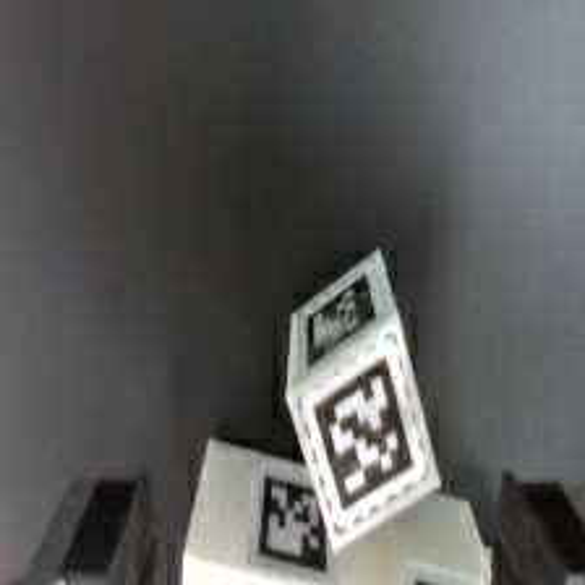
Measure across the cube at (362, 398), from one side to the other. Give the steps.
Real span: about 3.1 cm
Opposite edges: (292, 419), (415, 384)
Apparent span = sqrt((415 - 292)^2 + (419 - 384)^2) = 128 px
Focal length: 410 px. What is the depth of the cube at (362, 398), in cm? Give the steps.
Depth = focal length * real span / apparent span = 410 * 3.1 / 128 = 9.9 cm
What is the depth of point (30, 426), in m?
0.143
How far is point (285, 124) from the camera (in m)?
0.121
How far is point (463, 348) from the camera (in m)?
0.133
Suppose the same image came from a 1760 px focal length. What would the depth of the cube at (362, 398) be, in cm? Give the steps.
Depth = focal length * real span / apparent span = 1760 * 3.1 / 128 = 42.6 cm
